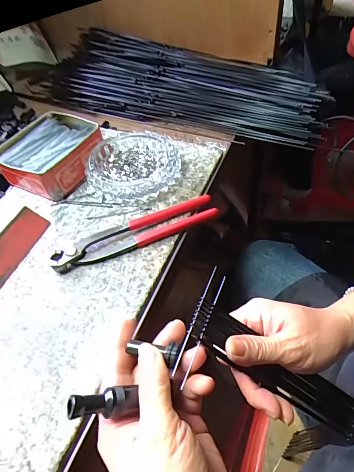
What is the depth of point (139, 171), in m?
0.43
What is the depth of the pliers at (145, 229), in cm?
38.4
